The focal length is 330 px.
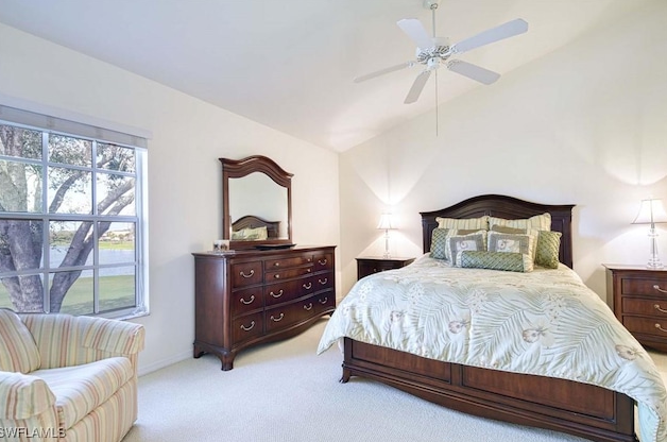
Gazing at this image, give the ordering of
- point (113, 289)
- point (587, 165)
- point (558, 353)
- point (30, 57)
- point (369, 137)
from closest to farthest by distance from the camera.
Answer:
point (558, 353) < point (30, 57) < point (113, 289) < point (587, 165) < point (369, 137)

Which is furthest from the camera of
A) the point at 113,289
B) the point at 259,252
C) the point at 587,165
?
the point at 587,165

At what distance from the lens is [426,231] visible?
15.3 ft

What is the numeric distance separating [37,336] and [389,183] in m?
4.28

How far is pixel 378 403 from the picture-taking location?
2.31 meters

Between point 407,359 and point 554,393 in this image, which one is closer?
point 554,393

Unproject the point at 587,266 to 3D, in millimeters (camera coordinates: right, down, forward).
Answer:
(2965, 526, 3873)

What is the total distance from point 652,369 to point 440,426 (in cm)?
114

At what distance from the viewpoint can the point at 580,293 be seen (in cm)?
208

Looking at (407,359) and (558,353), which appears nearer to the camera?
(558,353)

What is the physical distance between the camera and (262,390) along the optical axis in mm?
2477

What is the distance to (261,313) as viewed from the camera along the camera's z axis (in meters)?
3.29

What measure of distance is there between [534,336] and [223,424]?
6.35 feet

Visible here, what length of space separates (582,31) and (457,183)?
2.16m

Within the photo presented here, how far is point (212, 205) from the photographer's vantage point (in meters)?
3.40

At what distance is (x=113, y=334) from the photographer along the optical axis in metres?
1.93

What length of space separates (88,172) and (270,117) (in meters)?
1.93

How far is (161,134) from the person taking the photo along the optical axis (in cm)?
295

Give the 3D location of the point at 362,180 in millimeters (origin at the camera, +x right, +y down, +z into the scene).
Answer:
(469, -657, 5320)

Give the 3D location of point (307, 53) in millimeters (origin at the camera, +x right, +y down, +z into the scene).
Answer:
(-229, -1473, 2913)

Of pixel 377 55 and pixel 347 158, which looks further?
pixel 347 158

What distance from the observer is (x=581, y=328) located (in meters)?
1.83

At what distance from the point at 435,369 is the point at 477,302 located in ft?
1.82
